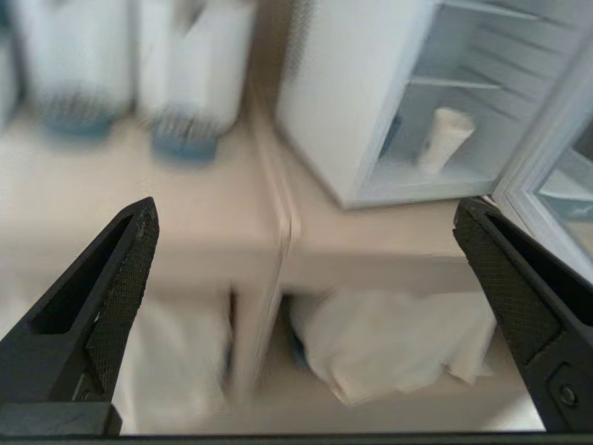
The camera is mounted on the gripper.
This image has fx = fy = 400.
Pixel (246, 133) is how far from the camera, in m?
Approximately 0.831 meters.

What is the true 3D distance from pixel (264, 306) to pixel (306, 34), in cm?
~49.7 centimeters

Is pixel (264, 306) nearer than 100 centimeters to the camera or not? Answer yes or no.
Yes

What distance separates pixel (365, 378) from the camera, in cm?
97.0 centimeters, roughly.

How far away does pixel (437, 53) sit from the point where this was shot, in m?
Depth: 0.828 meters.

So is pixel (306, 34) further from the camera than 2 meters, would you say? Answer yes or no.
No

